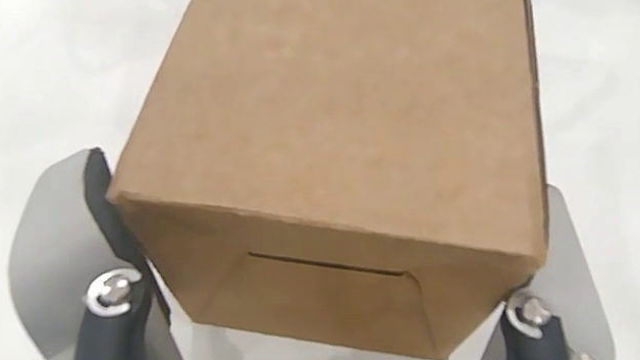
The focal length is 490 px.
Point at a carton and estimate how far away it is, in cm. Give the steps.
Position in the image: (339, 126)
Endpoints: (132, 130), (543, 180)
Size in the image = sqrt((543 - 132)^2 + (180 - 130)^2) = 414 px
True size: about 7.8 cm
Distance from the camera = focal length * true size / size in the image = 490 * 7.8 / 414 = 9.2 cm
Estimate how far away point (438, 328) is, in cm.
11.9
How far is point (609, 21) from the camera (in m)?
0.242
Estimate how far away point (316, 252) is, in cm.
9.2
